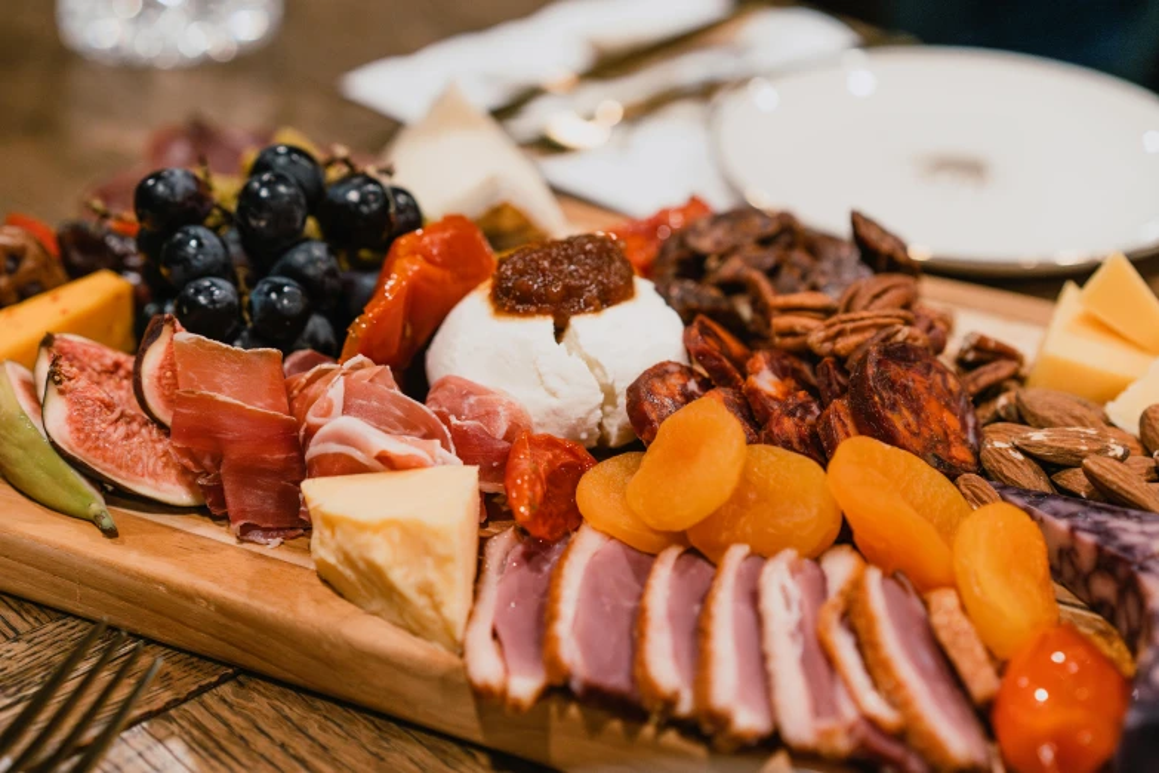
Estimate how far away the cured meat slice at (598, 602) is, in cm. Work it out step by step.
Edge pixels: (598, 531), (581, 693)
Actual size: about 4.3 cm
Apparent size = sqrt((598 - 581)^2 + (693 - 531)^2) = 163 px
Focal length: about 1580 px
Distance = focal length * actual size / apparent size = 1580 * 4.3 / 163 = 41.7 cm
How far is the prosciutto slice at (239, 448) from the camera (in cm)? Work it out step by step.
Edge pixels: (222, 343), (248, 537)
Actual size: about 5.7 cm
Apparent size = sqrt((248 - 222)^2 + (537 - 343)^2) = 196 px
Distance = focal length * actual size / apparent size = 1580 * 5.7 / 196 = 45.9 cm
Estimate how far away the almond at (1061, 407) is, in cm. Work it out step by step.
Edge pixels: (1018, 410), (1102, 411)
Actual size: about 2.6 cm
Apparent size = sqrt((1102 - 1018)^2 + (411 - 410)^2) = 84 px
Distance = focal length * actual size / apparent size = 1580 * 2.6 / 84 = 48.9 cm
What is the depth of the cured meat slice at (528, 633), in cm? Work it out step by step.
Edge pixels: (536, 540), (514, 705)
Actual size: about 4.5 cm
Apparent size = sqrt((536 - 514)^2 + (705 - 540)^2) = 166 px
Distance = focal length * actual size / apparent size = 1580 * 4.5 / 166 = 42.8 cm
